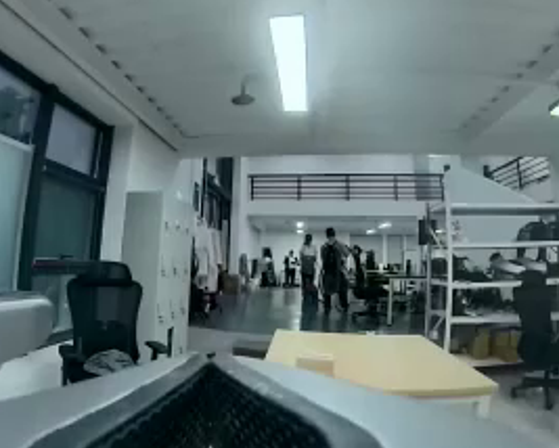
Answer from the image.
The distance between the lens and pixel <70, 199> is 7.8ft.
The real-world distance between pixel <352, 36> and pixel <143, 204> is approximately 7.4ft.
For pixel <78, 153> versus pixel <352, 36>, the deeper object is pixel <78, 153>.
